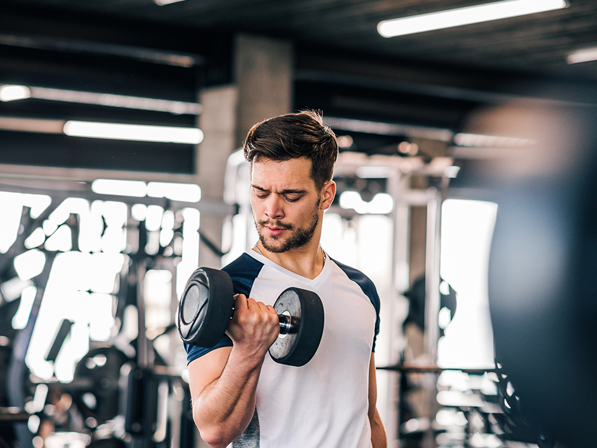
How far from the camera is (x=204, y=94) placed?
5.97m

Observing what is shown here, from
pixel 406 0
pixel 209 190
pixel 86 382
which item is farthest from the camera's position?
pixel 209 190

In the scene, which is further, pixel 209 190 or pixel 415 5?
pixel 209 190

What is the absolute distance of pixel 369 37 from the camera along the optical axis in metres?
5.94

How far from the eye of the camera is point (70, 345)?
366 inches

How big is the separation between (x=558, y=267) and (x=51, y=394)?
4.94 metres

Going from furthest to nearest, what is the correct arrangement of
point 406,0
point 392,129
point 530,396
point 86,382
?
1. point 392,129
2. point 406,0
3. point 86,382
4. point 530,396

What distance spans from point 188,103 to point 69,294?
3428 mm

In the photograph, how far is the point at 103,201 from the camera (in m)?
3.92

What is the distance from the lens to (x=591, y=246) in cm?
42

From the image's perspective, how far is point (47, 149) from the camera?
358 inches

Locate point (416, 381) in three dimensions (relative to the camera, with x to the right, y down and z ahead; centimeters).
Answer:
(127, 169, 726)

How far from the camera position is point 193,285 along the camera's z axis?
1126 mm

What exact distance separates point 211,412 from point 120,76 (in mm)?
5802

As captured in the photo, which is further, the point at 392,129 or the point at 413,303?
the point at 392,129

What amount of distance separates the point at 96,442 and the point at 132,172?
6.16 m

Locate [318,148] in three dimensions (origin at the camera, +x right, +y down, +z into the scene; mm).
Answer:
(37, -143, 1279)

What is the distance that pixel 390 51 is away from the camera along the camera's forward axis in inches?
252

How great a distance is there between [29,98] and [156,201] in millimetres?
5323

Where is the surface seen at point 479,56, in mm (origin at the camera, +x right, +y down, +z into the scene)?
(1739, -1614, 6519)

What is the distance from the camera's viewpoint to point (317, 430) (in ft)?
3.88

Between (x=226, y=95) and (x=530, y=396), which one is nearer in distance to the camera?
(x=530, y=396)

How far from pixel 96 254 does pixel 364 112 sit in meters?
4.24
